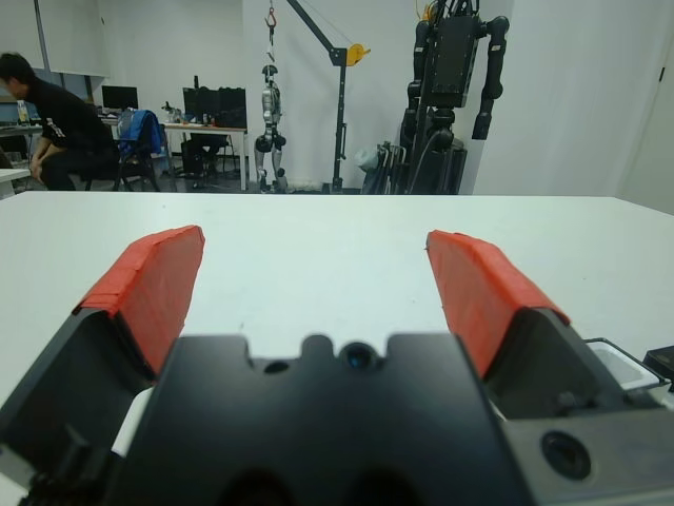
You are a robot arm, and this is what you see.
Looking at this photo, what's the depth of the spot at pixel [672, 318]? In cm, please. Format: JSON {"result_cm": 29.3}
